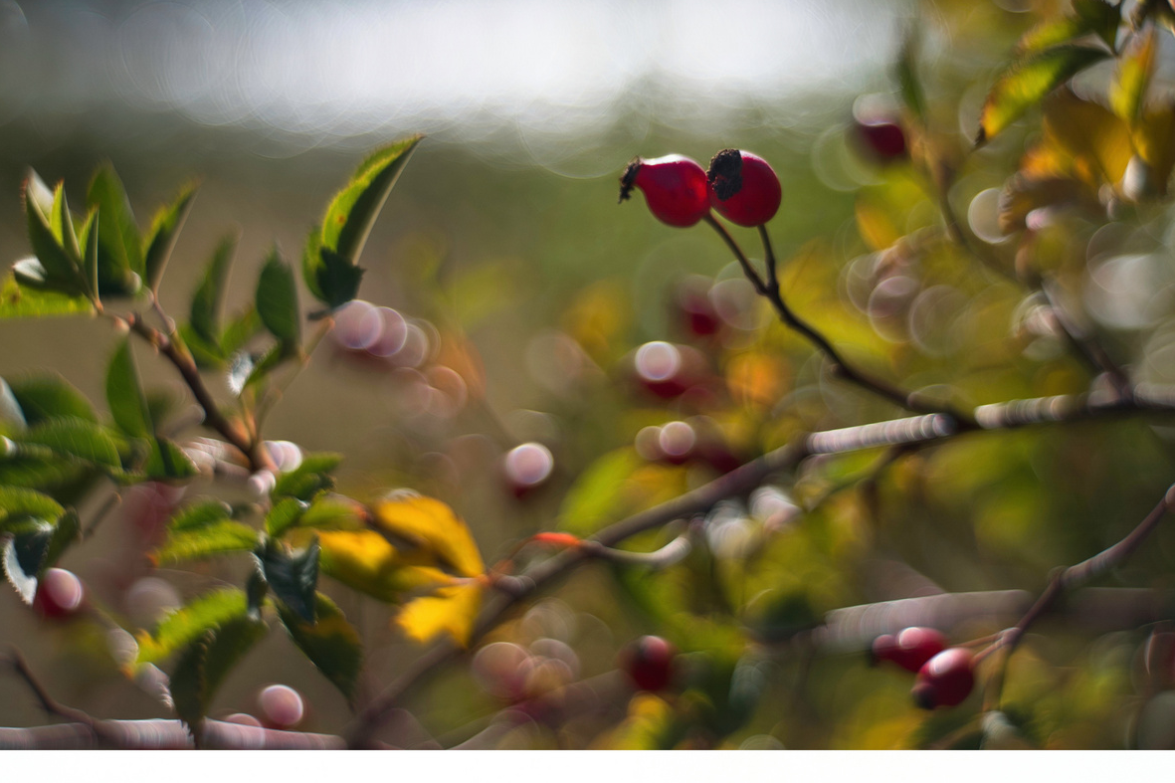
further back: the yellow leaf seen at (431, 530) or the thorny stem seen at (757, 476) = thorny stem
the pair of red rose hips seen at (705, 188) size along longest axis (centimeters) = 3.1
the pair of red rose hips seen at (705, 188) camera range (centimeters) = 21.7
